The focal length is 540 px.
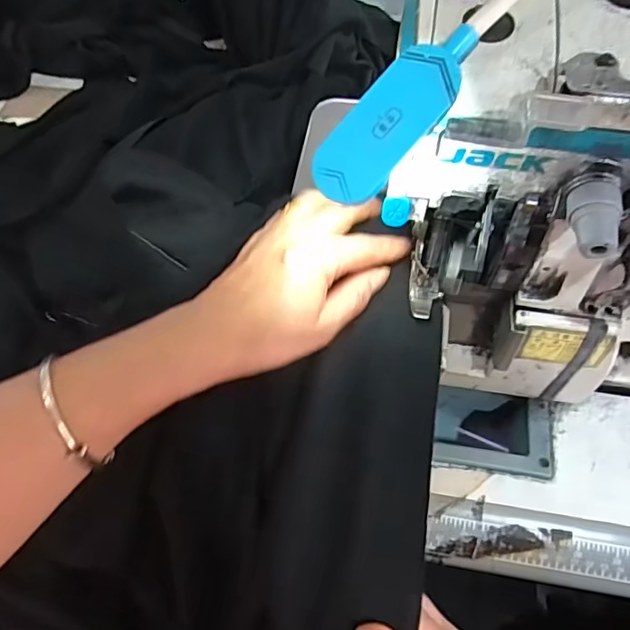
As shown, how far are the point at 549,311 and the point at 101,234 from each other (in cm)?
29.8

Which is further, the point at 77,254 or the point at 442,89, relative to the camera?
the point at 77,254

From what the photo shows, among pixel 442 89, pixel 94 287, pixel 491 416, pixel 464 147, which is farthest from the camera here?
pixel 491 416

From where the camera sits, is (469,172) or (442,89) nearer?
(442,89)

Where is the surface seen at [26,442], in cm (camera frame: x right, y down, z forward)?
(-13.3, 5.9, 24.8)

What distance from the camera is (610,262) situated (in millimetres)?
293

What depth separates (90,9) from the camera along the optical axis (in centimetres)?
57.2

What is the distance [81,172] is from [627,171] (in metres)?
0.372

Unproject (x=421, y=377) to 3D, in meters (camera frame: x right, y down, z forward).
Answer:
(0.061, 0.036, 0.309)

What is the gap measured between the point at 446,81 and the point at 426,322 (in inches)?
5.56

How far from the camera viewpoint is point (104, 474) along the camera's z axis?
34.6 cm

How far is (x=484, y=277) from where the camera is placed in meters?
0.319

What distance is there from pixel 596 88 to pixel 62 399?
0.880 ft

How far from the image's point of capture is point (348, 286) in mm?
314

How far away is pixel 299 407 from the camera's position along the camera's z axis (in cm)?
31.5

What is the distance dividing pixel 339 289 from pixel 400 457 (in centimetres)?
9.9

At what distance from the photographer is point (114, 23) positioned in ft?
1.878

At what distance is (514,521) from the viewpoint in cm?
37.0

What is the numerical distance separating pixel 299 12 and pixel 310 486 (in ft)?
1.374

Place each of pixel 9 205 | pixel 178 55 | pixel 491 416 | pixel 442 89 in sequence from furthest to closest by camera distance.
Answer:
pixel 178 55, pixel 491 416, pixel 9 205, pixel 442 89

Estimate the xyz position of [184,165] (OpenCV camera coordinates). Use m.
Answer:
(-0.099, -0.114, 0.409)

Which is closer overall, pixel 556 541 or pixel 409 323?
pixel 409 323

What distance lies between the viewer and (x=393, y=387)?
305 millimetres
